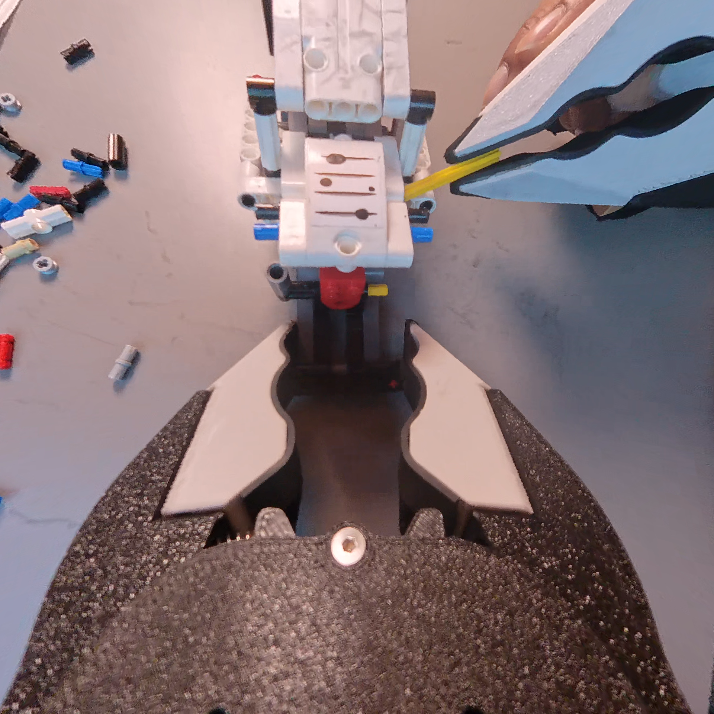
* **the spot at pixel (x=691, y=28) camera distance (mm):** 87
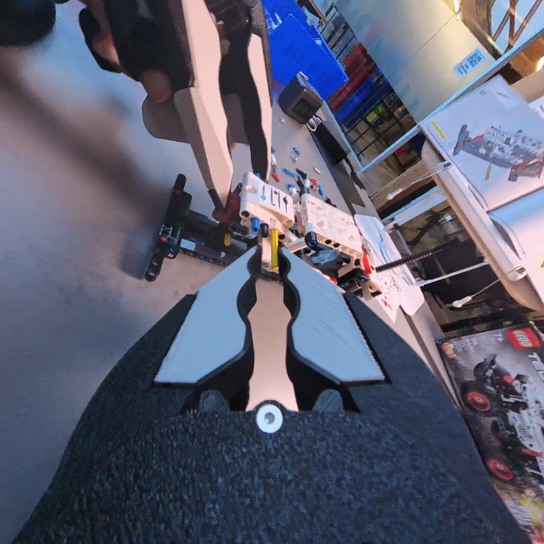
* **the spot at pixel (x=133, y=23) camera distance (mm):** 112
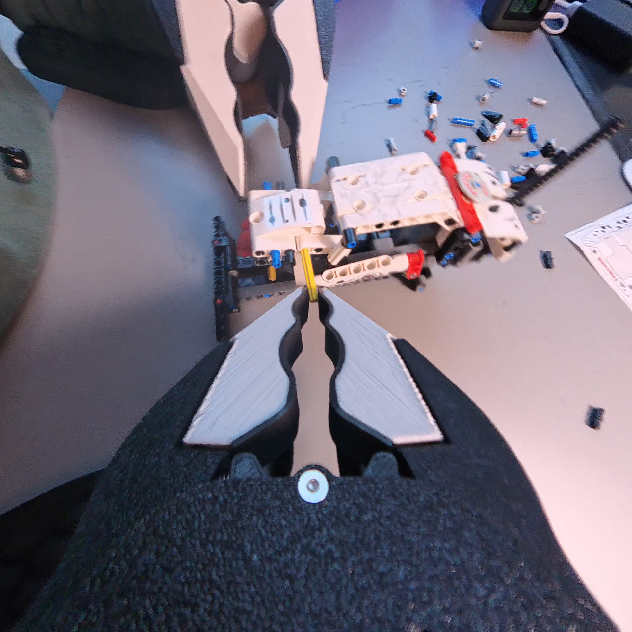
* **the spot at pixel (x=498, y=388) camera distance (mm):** 193
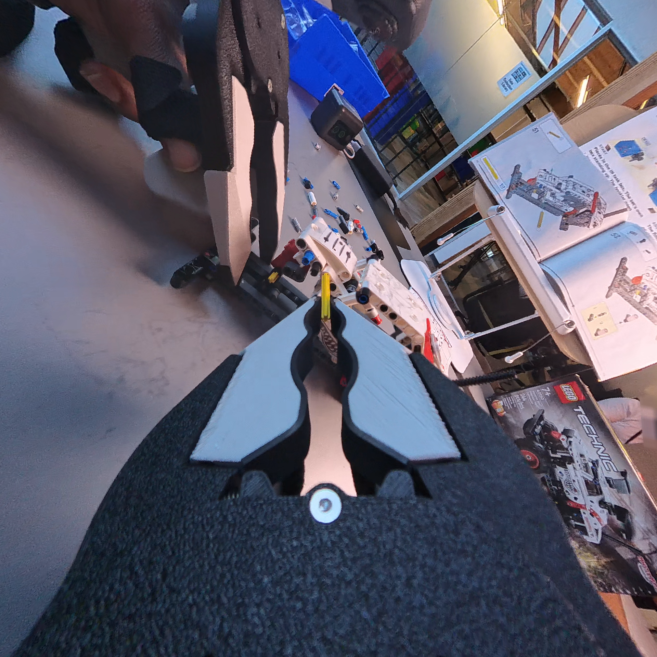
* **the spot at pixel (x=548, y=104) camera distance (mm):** 4062
